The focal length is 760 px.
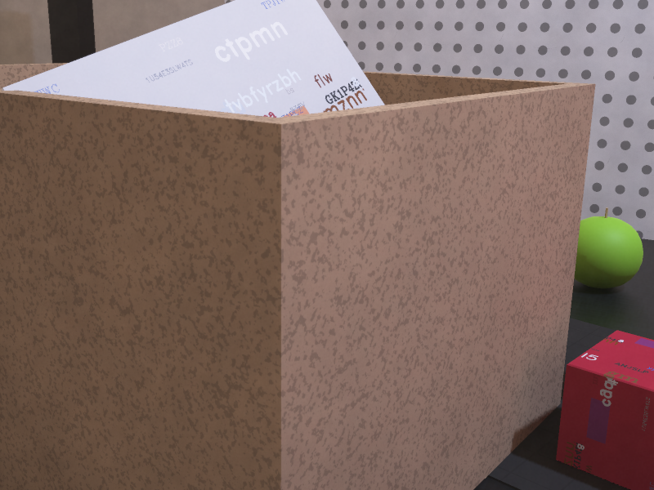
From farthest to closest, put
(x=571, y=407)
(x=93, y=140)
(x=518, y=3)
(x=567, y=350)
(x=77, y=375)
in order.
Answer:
(x=518, y=3), (x=567, y=350), (x=571, y=407), (x=77, y=375), (x=93, y=140)

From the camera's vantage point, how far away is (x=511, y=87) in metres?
0.493

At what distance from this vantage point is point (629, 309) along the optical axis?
72.2 cm

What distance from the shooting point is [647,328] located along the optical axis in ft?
2.218

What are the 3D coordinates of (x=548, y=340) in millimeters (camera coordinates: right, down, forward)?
(142, 62, 488)

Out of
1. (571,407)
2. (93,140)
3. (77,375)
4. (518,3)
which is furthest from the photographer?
(518,3)

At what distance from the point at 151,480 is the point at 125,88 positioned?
191 millimetres

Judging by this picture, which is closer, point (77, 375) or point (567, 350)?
point (77, 375)

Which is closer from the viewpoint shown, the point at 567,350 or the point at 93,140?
the point at 93,140

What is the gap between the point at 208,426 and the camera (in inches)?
11.69

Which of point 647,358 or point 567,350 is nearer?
point 647,358

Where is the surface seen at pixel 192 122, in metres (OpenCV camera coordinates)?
(-0.047, -0.043, 0.267)

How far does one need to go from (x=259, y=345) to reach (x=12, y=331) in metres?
0.168

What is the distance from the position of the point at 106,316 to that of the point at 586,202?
82.1cm

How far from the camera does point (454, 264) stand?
36.0cm

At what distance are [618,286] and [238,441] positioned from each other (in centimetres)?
58.4

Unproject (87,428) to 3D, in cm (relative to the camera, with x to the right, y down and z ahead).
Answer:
(-11.1, 8.5, 35.1)

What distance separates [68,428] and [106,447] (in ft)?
0.096

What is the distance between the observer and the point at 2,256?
36.6 cm

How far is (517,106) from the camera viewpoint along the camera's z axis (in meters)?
0.385

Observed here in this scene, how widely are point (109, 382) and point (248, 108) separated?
171 mm

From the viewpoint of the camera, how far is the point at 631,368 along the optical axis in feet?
1.438

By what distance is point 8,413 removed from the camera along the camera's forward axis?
0.395m
